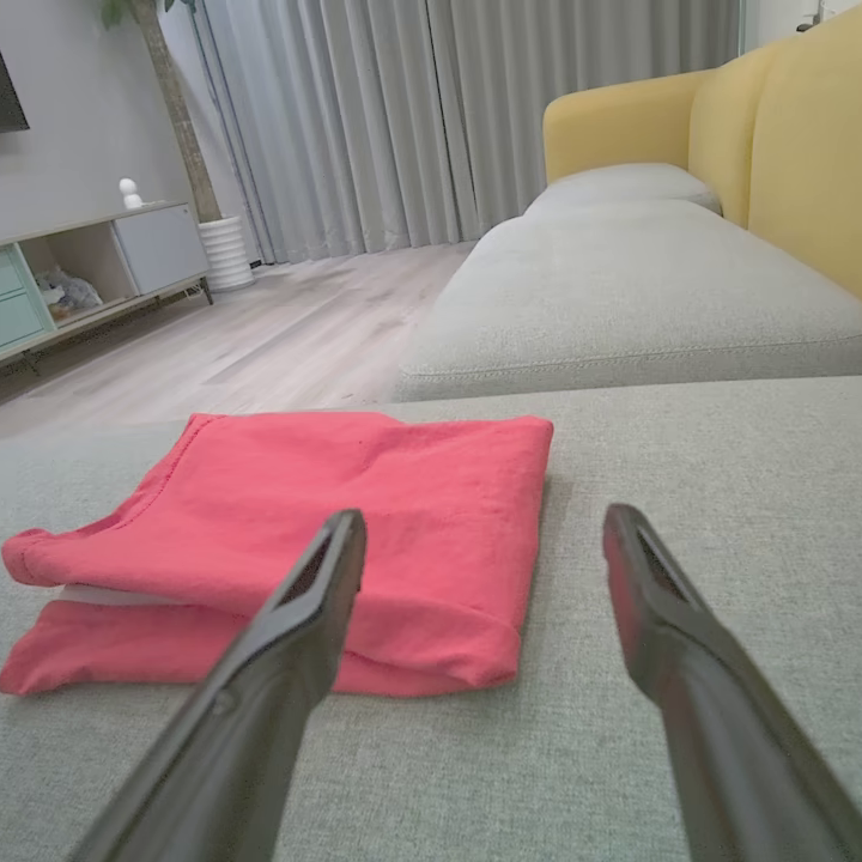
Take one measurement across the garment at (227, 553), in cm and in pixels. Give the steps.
Actual size: about 21.5 cm
Endpoints: (2, 552), (535, 555)
Apparent size = sqrt((535 - 2)^2 + (555 - 552)^2) = 533 px
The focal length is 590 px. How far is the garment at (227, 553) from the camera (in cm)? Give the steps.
Depth = focal length * actual size / apparent size = 590 * 21.5 / 533 = 23.8 cm
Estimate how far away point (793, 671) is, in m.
0.192
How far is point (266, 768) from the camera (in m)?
0.066
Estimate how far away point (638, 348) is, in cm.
59.5
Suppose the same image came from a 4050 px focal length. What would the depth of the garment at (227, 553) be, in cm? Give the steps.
Depth = focal length * actual size / apparent size = 4050 * 21.5 / 533 = 163.4 cm
